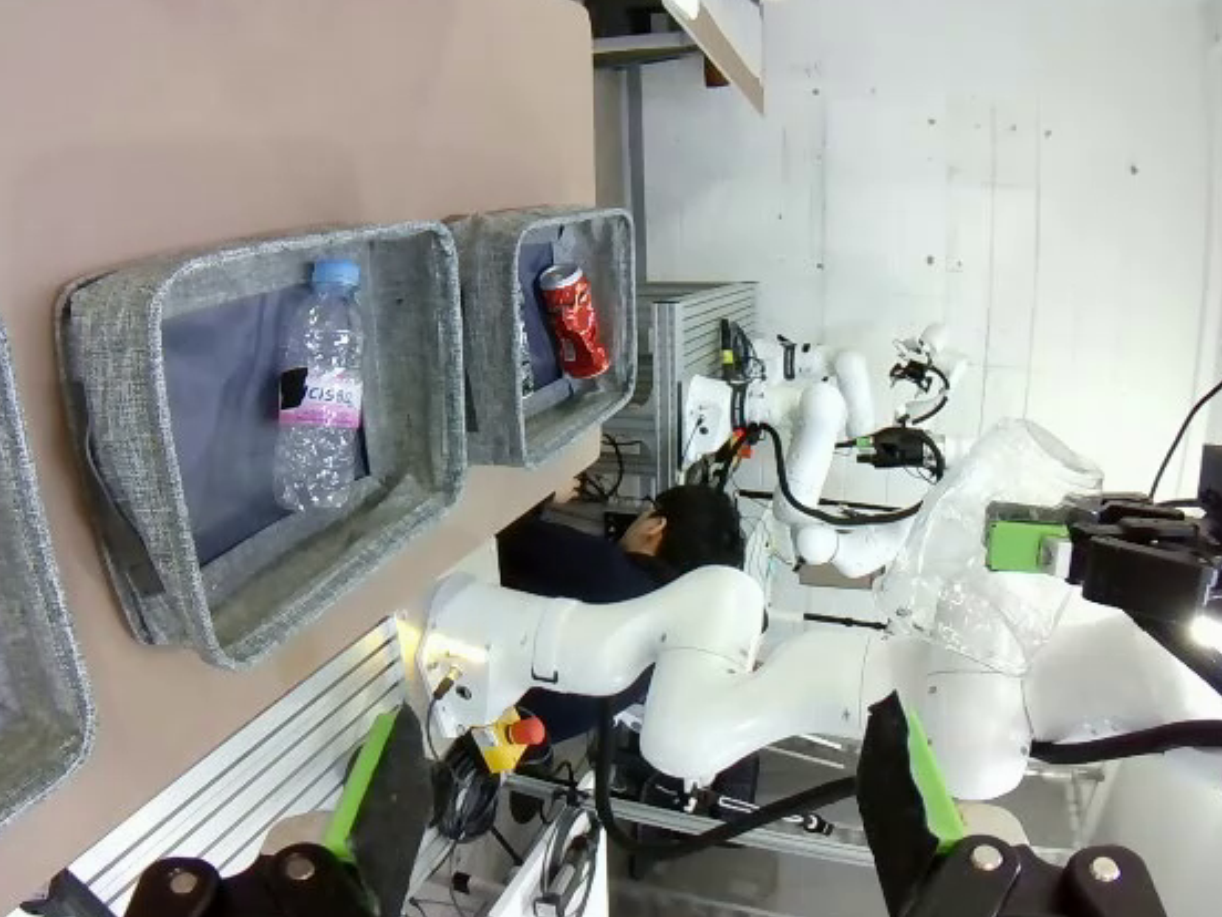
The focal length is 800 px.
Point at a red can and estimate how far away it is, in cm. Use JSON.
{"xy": [563, 282], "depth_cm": 82.8}
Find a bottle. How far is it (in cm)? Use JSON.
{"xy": [322, 386], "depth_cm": 49.5}
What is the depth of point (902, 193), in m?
3.08
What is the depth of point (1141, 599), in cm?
27.9
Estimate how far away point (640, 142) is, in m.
3.46
